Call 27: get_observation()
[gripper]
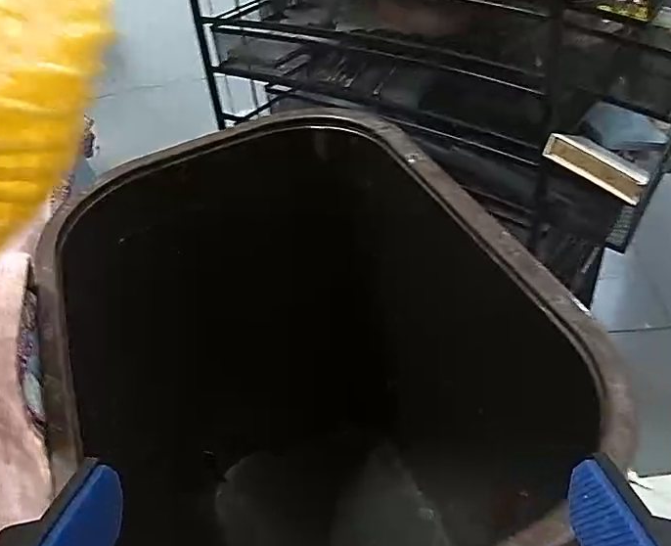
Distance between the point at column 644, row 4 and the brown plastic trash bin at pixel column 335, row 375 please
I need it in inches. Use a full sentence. The direct distance between the point at column 644, row 4 and the brown plastic trash bin at pixel column 335, row 375 works out to 16.2 inches.
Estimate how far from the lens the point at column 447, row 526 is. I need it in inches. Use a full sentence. The point at column 447, row 526 appears at a camera distance of 17.9 inches.
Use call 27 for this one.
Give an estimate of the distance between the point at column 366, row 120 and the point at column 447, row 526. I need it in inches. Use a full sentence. The point at column 447, row 526 lies at a distance from the point at column 366, row 120 of about 12.7 inches.
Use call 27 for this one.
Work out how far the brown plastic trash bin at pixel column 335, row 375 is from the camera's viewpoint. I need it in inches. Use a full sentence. The estimated depth of the brown plastic trash bin at pixel column 335, row 375 from the camera is 19.8 inches.
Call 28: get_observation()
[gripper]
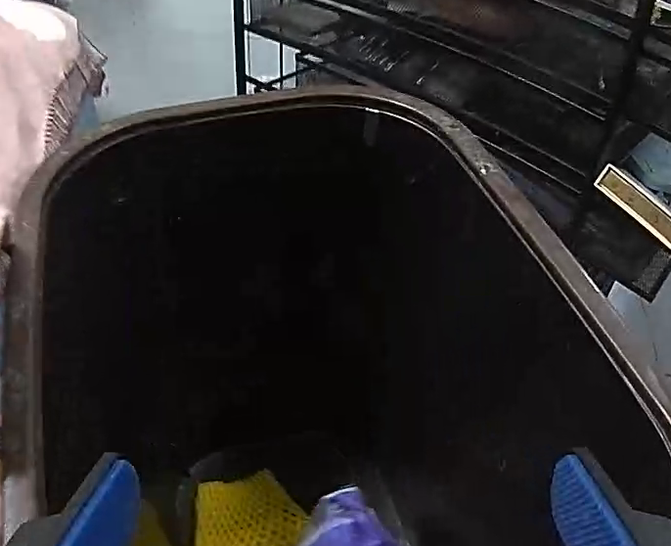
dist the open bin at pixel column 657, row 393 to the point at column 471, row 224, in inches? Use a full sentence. The estimated distance from the point at column 471, row 224 to the open bin at pixel column 657, row 393 is 4.9 inches.
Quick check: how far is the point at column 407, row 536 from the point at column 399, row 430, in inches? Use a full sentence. The segment joining the point at column 407, row 536 and the point at column 399, row 430 has a length of 3.7 inches.
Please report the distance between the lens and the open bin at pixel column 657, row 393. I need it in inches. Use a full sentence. In camera coordinates, the open bin at pixel column 657, row 393 has a depth of 7.0 inches.
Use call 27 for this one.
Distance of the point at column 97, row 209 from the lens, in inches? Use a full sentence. The z-distance from the camera to the point at column 97, row 209 is 13.1 inches.
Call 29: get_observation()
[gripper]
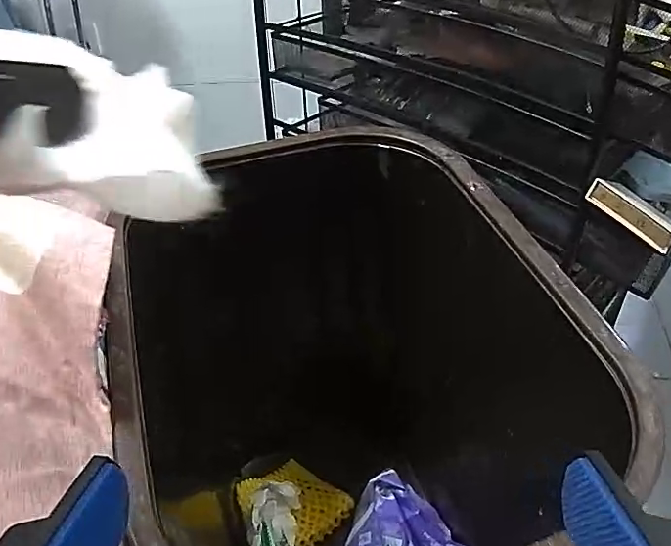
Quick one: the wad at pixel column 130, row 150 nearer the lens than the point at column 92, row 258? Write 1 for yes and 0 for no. 1
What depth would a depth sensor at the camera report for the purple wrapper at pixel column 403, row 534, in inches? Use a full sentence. Measured from the camera, the purple wrapper at pixel column 403, row 534 is 16.5 inches away.
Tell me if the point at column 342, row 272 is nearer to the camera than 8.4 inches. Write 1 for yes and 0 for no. 0
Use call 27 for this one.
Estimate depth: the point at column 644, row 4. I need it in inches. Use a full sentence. The image puts the point at column 644, row 4 at a depth of 16.6 inches.
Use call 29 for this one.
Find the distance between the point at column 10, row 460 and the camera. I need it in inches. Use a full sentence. The point at column 10, row 460 sits 6.4 inches from the camera.
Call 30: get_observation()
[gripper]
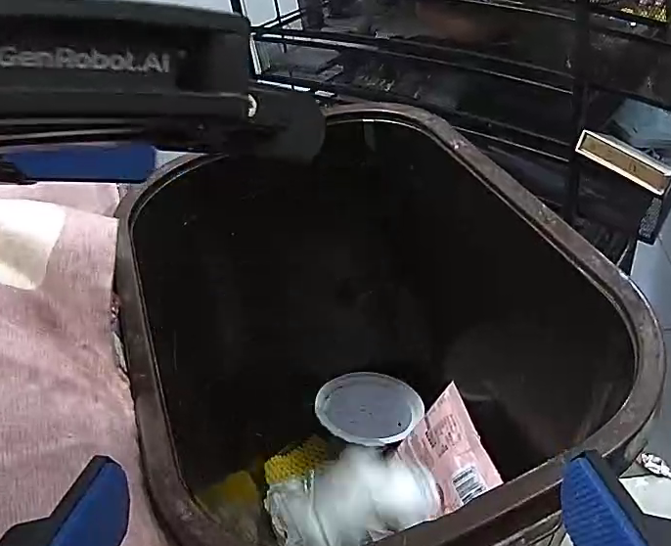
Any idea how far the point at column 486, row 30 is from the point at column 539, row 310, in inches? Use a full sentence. A string stretched from the point at column 486, row 30 to the point at column 539, row 310 would measure 15.7 inches.
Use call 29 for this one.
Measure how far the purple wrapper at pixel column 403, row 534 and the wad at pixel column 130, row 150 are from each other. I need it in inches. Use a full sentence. The 3D distance between the purple wrapper at pixel column 403, row 534 and the wad at pixel column 130, row 150 comes to 15.1 inches.
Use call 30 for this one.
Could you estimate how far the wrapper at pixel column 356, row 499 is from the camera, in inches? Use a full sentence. Relative to the camera, the wrapper at pixel column 356, row 499 sits at a depth of 17.1 inches.
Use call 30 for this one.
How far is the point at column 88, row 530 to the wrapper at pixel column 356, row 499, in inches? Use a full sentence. The Euclidean distance from the point at column 88, row 530 to the wrapper at pixel column 356, row 499 measures 14.5 inches.
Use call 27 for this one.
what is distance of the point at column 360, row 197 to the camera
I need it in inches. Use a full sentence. The z-distance from the camera to the point at column 360, row 197 is 14.8 inches.
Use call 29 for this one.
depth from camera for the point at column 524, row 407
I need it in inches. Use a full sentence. Looking through the camera, the point at column 524, row 407 is about 12.2 inches away.
